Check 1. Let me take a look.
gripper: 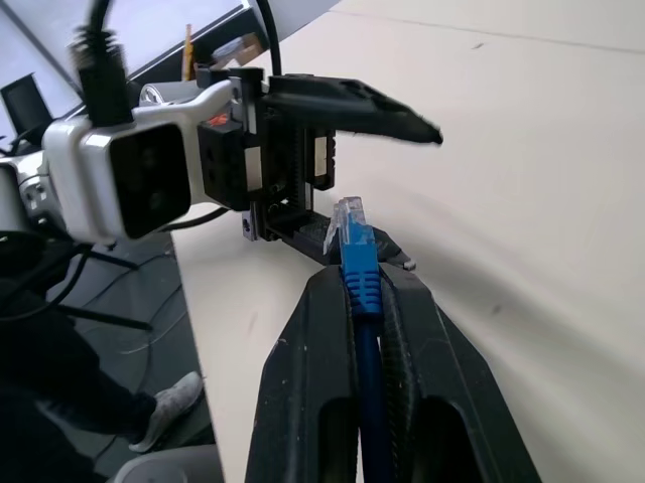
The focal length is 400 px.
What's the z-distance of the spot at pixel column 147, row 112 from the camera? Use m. 0.160 m.
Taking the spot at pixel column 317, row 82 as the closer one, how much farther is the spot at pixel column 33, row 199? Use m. 0.060 m.
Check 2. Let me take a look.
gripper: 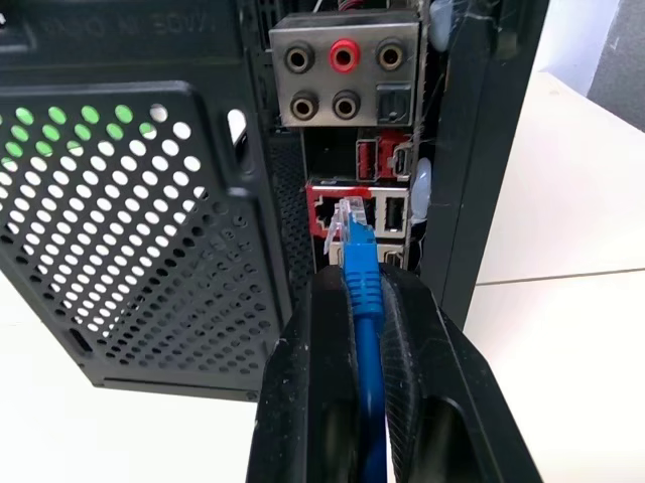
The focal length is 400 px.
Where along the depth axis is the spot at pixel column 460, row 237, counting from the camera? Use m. 0.131 m.
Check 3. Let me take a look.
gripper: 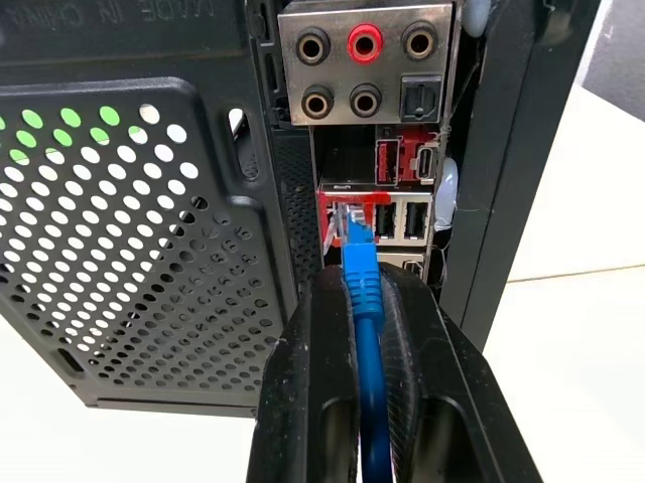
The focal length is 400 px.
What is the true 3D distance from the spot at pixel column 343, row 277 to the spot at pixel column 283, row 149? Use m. 0.045 m.
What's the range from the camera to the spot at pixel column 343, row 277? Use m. 0.088 m.
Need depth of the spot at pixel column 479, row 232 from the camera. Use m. 0.117 m.
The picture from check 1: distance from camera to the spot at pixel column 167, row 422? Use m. 1.066 m.
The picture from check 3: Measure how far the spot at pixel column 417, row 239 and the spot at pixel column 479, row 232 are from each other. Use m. 0.019 m.
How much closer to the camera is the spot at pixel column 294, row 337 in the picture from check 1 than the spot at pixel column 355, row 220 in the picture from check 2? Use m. 0.044 m.
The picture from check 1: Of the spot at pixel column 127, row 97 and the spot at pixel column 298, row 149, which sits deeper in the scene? The spot at pixel column 298, row 149.
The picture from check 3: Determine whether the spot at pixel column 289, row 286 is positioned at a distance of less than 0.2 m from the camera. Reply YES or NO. YES.
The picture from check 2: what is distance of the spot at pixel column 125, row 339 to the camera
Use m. 0.191 m.
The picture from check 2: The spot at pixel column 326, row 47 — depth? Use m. 0.104 m.
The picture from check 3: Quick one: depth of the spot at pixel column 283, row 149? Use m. 0.113 m.
